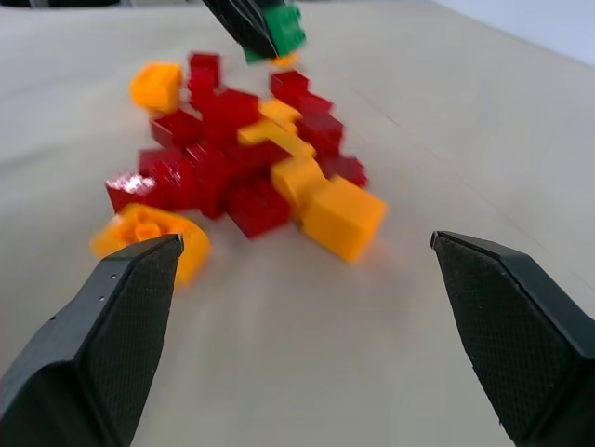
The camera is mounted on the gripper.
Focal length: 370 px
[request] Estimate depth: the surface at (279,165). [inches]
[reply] 9.8 in.
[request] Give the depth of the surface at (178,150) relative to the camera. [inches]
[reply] 11.2 in.
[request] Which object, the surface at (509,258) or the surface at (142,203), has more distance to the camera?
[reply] The surface at (142,203).
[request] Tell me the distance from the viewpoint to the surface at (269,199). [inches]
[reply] 9.3 in.
